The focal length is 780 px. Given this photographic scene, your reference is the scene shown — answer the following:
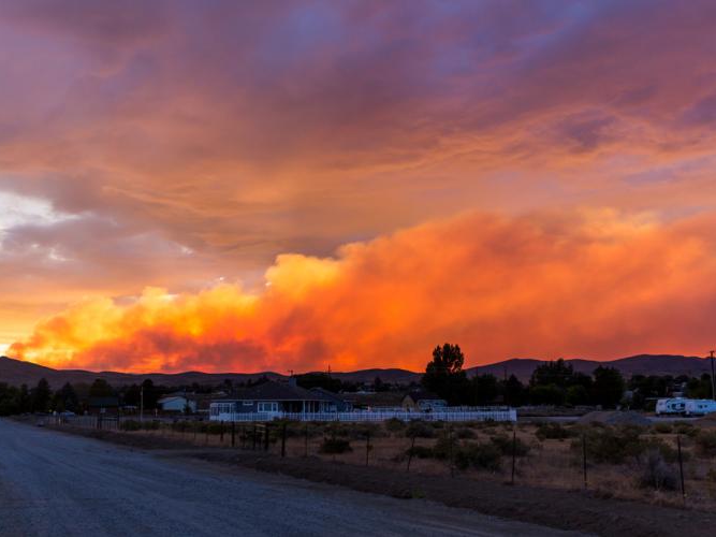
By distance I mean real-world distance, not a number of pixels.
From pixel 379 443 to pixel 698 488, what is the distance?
82.4 feet

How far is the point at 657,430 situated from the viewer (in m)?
57.4

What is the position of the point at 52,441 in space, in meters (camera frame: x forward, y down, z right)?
(55.78, 12.49, -22.02)

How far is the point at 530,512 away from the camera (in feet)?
60.8

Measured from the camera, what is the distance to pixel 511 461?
101 ft

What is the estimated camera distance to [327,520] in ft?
57.3

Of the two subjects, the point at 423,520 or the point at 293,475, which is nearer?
the point at 423,520

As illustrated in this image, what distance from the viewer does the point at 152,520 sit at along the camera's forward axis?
1712 cm

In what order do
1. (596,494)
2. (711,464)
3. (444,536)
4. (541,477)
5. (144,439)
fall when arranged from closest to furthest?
(444,536)
(596,494)
(541,477)
(711,464)
(144,439)

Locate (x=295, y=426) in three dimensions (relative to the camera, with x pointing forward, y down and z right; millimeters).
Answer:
(62582, 12767, -5016)

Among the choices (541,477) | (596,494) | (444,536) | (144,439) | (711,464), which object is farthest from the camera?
(144,439)

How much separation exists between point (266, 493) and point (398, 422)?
45775 mm

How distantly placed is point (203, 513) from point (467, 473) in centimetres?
1184

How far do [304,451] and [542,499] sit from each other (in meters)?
20.6

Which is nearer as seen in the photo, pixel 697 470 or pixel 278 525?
pixel 278 525

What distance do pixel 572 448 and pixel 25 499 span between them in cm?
2400

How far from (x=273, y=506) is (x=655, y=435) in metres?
38.1

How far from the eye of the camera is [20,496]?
22.0m

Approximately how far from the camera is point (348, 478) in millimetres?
26074

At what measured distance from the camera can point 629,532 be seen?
628 inches

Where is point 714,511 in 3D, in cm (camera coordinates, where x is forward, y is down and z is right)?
(1775, 553, 810)

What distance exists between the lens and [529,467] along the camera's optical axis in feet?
96.3

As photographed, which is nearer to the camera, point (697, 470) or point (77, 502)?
point (77, 502)
